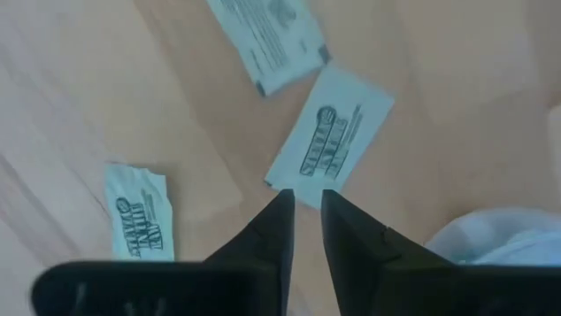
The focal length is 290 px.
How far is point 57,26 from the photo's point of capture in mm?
112

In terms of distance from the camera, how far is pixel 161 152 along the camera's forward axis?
0.13 metres

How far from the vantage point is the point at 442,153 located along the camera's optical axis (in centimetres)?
12.8

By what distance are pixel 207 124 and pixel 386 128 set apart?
7.7cm

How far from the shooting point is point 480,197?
0.13 metres

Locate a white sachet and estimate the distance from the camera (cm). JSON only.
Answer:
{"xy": [333, 139], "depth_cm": 12.6}

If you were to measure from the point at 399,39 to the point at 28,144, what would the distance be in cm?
16.6

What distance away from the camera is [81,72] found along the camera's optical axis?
118mm

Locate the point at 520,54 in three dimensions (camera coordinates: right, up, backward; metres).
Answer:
(0.096, 0.041, -0.114)

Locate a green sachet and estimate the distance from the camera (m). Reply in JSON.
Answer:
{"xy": [140, 216], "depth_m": 0.139}

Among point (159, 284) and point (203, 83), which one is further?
point (203, 83)

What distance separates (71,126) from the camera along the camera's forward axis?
125 millimetres

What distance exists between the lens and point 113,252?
14.5 cm

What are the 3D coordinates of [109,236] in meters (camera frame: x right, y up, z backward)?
(-0.085, -0.039, -0.143)

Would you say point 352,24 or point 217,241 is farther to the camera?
point 217,241

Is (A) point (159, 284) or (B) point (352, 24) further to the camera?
(B) point (352, 24)

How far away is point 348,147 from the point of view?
0.13 m

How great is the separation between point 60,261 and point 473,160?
0.21 meters

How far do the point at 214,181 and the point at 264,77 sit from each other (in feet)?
0.17
